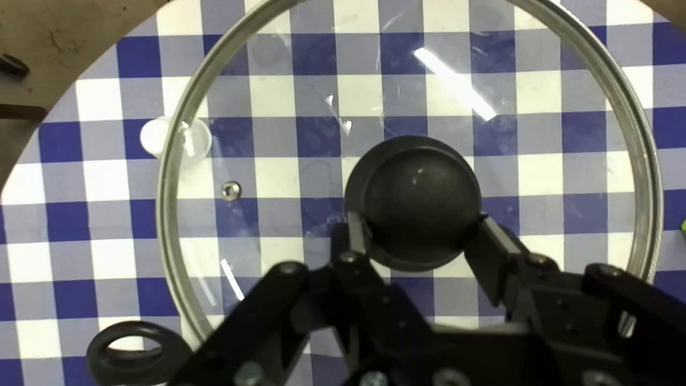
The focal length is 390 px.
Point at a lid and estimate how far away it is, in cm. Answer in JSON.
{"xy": [511, 101], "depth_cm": 38.8}
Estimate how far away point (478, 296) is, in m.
0.400
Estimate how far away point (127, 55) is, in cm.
39.8
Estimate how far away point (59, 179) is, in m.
0.403
